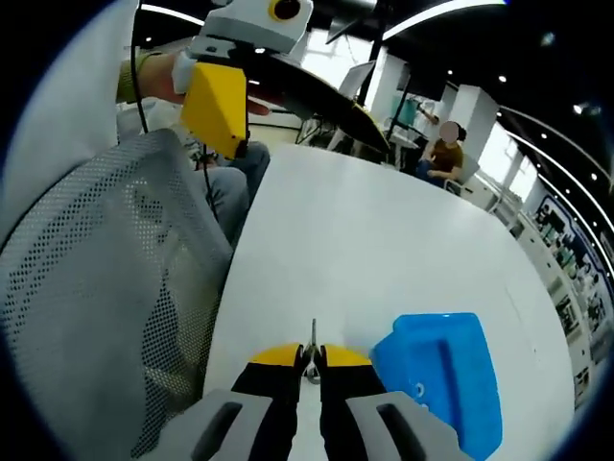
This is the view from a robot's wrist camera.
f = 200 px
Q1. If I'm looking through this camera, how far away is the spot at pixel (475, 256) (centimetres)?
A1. 35.3 centimeters

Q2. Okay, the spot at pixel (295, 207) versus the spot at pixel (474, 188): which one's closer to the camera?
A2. the spot at pixel (295, 207)

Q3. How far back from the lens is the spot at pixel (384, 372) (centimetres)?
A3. 14.4 centimeters

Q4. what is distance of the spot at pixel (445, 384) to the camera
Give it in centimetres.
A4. 14.3 centimeters

